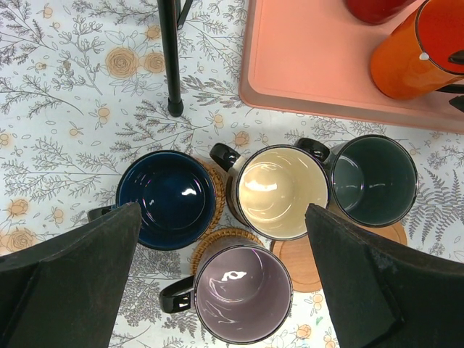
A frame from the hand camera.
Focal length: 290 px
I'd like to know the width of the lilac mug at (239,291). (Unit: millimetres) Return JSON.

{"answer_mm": 91}

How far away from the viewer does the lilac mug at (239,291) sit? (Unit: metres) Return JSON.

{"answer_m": 0.331}

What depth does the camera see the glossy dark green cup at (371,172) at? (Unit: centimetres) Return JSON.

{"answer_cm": 33.2}

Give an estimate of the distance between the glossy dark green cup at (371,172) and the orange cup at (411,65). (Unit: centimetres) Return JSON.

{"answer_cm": 12.0}

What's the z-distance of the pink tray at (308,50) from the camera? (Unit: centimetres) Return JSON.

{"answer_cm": 35.7}

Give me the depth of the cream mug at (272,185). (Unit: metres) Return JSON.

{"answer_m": 0.341}

